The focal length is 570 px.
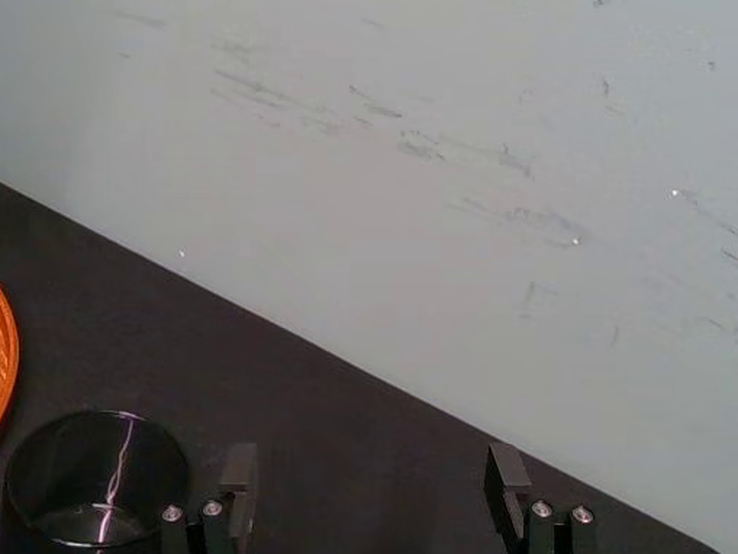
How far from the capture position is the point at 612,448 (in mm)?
409

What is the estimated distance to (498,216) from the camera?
37.8 centimetres

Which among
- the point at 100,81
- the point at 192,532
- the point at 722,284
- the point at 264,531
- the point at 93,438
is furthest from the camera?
the point at 100,81

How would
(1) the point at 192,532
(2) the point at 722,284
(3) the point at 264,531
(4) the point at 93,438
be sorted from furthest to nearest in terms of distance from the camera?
1. (2) the point at 722,284
2. (3) the point at 264,531
3. (4) the point at 93,438
4. (1) the point at 192,532

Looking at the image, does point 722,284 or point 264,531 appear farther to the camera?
point 722,284

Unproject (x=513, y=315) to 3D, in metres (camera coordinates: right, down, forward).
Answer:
(0.100, 0.027, 0.396)

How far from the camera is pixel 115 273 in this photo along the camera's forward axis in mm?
425

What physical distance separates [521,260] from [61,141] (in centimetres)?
37.0

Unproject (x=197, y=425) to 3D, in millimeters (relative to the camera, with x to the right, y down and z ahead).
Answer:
(-98, 86, 324)

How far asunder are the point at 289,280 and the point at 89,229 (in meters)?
0.179

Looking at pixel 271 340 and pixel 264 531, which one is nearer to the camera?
pixel 264 531

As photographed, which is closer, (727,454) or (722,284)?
(722,284)

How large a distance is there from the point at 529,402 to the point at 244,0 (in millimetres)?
341

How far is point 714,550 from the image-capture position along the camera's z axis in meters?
0.404

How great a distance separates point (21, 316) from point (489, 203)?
1.002ft

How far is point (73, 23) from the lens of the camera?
41.8cm

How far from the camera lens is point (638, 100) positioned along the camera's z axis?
334 millimetres

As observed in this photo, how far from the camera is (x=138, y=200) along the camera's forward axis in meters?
0.451

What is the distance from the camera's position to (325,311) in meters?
0.436

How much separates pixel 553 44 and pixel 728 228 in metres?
0.151

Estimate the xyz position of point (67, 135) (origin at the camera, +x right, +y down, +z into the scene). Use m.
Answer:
(-0.241, -0.113, 0.450)

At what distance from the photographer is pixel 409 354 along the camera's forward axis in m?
0.429

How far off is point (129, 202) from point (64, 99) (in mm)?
93
